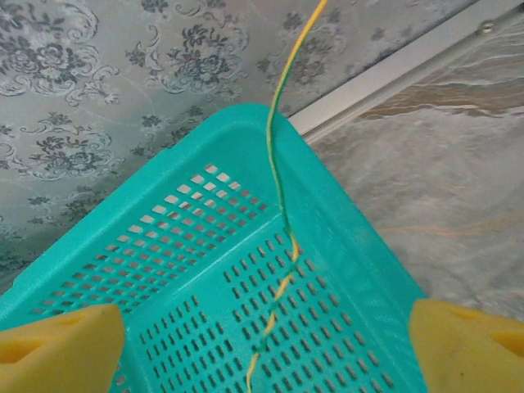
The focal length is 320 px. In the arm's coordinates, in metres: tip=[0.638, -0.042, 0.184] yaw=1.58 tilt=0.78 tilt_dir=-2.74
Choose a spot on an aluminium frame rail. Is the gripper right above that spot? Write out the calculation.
Aluminium frame rail: pixel (409, 65)
Where the gripper would land: (340, 295)
Error right in the picture ≈ 0.069 m
Error up in the picture ≈ 0.173 m
Picture right, in the arm's axes = (cos(yaw), sin(yaw)) = (cos(1.58), sin(1.58)) = (-0.009, 1.000)
Picture up, in the arm's axes = (-sin(yaw), cos(yaw)) = (-1.000, -0.009)
Move = error right × picture right + error up × picture up = 0.069 × (-0.009, 1.000) + 0.173 × (-1.000, -0.009) = (-0.174, 0.067) m
Target = tip + move = (0.638, -0.042) + (-0.174, 0.067) = (0.464, 0.025) m
Distance to move = √((-0.174)² + 0.067²) = 0.186 m
Lined up (within 0.02 m)? 0.186 ≥ 0.02, so no
